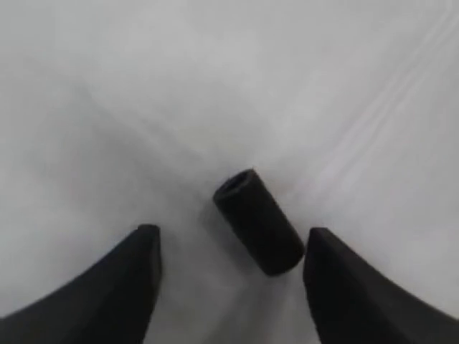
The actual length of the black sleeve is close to 35 mm.
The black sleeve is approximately 16 mm in width.
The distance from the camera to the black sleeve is 109 mm.
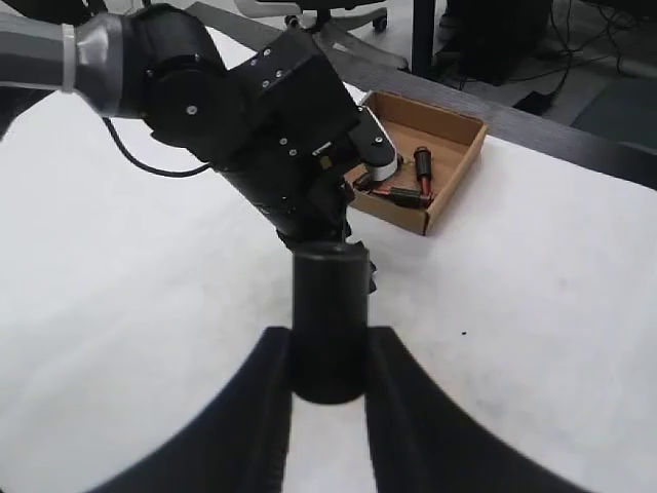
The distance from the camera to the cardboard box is 540 mm.
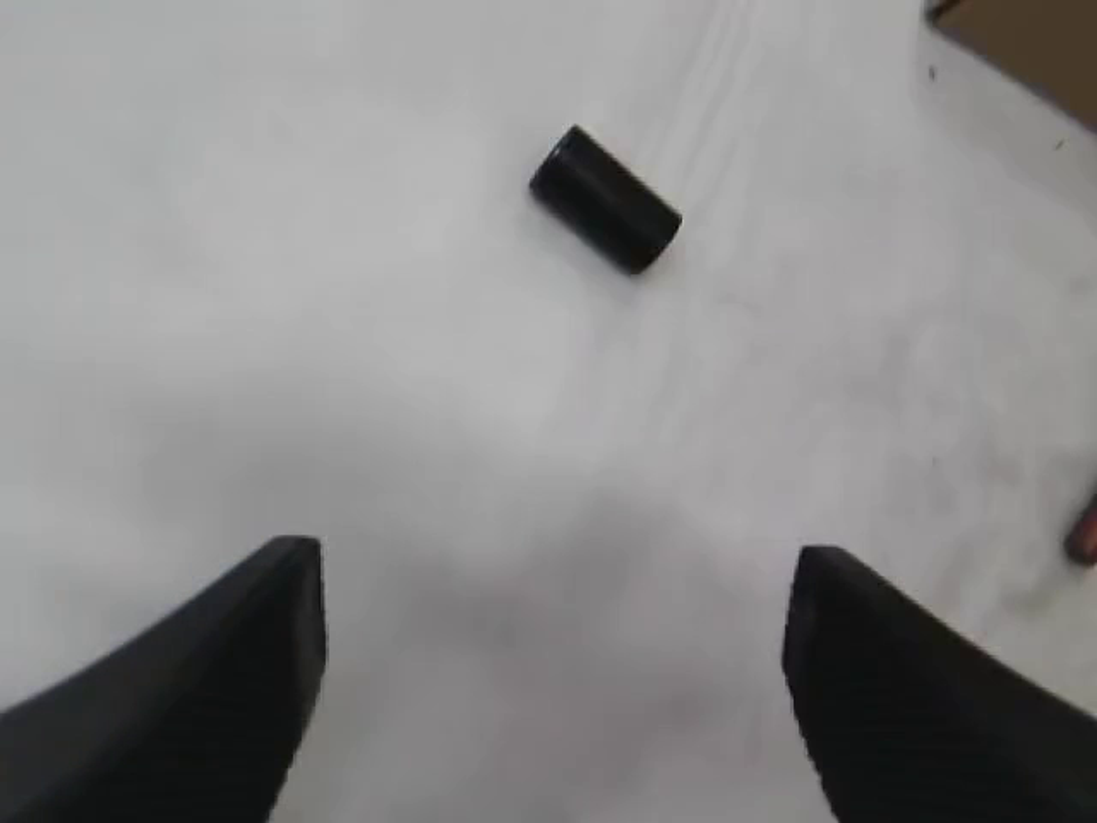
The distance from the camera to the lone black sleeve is 194 mm.
